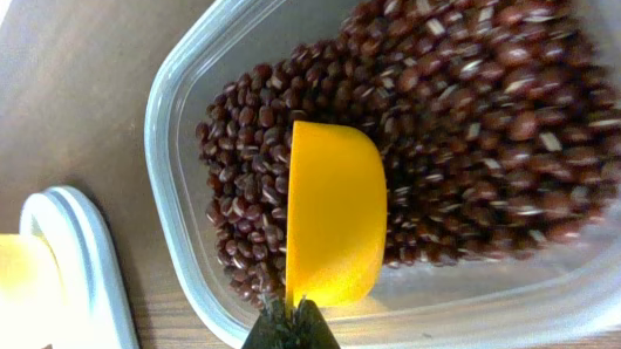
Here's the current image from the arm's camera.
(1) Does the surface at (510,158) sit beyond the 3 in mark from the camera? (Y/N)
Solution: Y
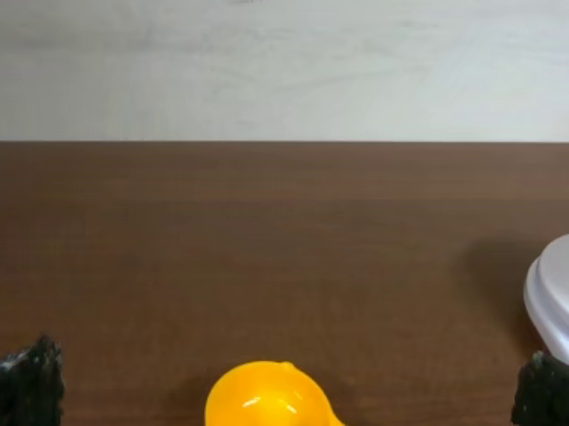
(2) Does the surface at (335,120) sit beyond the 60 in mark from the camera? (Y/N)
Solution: N
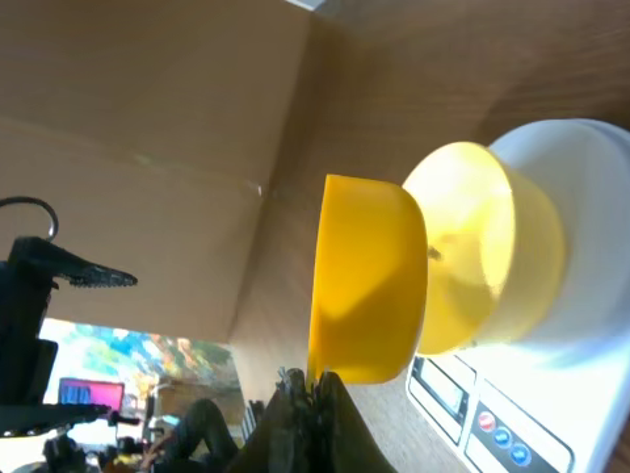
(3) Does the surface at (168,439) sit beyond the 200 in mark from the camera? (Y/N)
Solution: N
